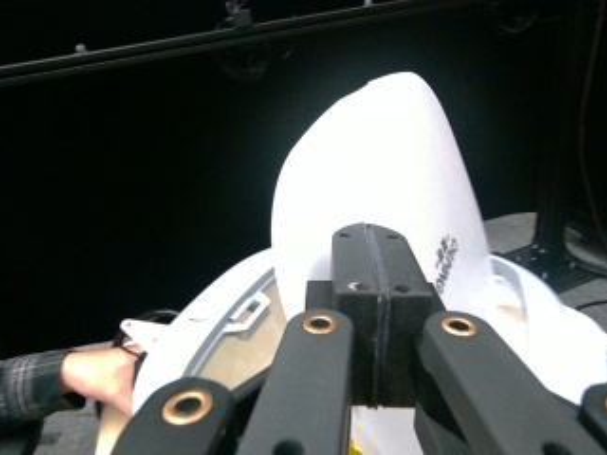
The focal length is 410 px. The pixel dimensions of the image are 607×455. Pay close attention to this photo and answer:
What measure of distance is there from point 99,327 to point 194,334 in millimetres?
1333

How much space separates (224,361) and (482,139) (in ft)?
4.71

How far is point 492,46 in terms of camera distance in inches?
50.24

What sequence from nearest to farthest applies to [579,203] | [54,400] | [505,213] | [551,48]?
1. [54,400]
2. [551,48]
3. [579,203]
4. [505,213]

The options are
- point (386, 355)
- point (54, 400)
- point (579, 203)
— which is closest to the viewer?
point (386, 355)

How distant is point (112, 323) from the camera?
139.4cm

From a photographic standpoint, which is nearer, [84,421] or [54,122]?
[54,122]

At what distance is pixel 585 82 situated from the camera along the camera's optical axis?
123.6 centimetres

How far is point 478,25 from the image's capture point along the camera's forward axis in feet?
4.04

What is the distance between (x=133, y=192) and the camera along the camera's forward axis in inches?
47.10

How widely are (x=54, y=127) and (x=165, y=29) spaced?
37.7 cm

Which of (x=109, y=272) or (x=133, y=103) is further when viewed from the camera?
(x=109, y=272)

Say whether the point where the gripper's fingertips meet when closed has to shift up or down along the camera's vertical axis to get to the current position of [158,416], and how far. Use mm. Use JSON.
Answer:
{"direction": "down", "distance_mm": 19}

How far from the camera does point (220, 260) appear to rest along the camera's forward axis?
138.0 cm

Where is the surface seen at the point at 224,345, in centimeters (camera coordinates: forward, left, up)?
(23.7, 4.5, -6.8)

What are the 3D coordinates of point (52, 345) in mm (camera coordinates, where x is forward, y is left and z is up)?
(1380, 819, -388)

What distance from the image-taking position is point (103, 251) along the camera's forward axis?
4.138 feet

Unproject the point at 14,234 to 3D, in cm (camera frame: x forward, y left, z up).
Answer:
(117.4, 79.8, -1.9)

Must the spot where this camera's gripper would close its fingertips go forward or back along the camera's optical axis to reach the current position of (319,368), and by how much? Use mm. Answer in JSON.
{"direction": "back", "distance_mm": 50}

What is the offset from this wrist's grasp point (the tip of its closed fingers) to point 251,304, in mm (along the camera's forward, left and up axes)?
(147, 47, -41)

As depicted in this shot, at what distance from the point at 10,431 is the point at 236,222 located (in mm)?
898

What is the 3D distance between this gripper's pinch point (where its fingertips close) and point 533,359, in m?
0.11

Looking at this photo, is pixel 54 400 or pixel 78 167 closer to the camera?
pixel 54 400

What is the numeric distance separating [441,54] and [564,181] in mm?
632

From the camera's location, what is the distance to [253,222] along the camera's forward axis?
4.397 ft

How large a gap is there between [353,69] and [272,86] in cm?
24.4

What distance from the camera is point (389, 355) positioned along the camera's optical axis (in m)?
0.08
